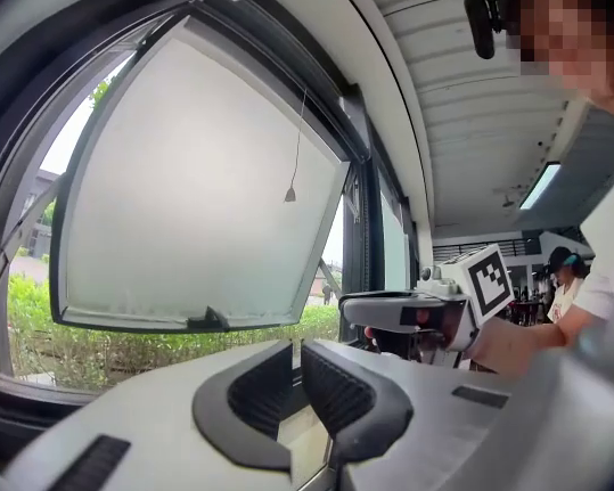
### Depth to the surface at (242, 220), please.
48.9 cm.

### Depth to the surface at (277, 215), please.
57.9 cm.

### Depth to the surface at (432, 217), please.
285.0 cm.

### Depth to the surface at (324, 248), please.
72.4 cm.

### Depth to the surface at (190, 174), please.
36.0 cm.

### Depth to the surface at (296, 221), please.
65.0 cm.

